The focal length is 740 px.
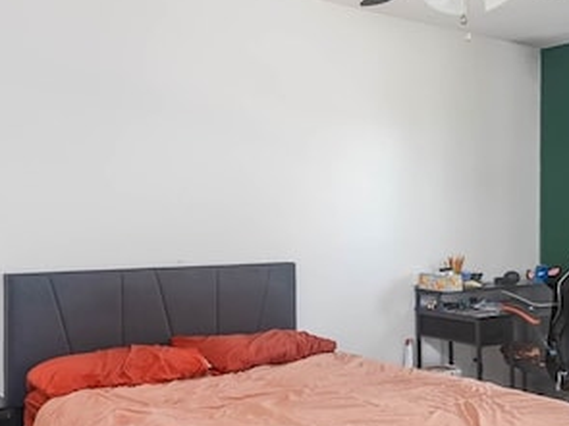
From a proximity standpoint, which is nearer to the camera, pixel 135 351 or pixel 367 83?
pixel 135 351

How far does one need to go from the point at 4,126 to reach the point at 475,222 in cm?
311

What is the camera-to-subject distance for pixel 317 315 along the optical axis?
424 cm

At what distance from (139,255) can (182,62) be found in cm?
100

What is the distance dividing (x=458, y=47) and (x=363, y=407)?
3.03m

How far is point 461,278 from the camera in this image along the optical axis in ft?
15.2

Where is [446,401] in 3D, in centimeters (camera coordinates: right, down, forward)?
(61, 71, 273)

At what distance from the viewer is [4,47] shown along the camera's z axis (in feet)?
10.8

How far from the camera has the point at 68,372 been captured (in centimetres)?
299

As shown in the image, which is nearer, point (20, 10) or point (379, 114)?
point (20, 10)

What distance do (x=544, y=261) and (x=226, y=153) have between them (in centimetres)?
275

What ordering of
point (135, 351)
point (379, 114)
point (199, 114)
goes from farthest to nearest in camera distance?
1. point (379, 114)
2. point (199, 114)
3. point (135, 351)

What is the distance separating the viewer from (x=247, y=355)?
3.43 meters

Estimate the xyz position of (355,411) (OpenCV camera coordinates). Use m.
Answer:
(0.26, 0.71, 2.63)

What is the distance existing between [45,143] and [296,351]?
4.97 ft

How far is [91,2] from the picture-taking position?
11.5 feet

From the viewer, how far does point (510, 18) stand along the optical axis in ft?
14.9

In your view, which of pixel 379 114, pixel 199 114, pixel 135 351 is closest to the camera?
pixel 135 351

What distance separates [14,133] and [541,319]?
3010 mm

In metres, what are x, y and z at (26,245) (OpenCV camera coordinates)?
(-1.13, 0.14, 3.32)

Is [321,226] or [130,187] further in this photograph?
[321,226]

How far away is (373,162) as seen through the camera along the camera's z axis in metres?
4.49

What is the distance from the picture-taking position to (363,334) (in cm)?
442
